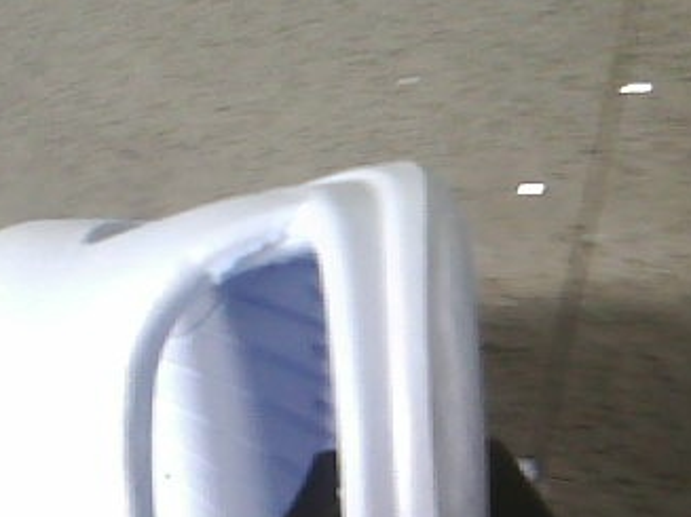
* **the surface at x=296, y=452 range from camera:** 6.7 inches.
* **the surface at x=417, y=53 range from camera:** 17.6 inches.
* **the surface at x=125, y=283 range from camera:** 5.3 inches.
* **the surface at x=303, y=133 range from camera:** 18.5 inches.
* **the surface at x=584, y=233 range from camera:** 14.3 inches.
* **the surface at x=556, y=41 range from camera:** 16.0 inches.
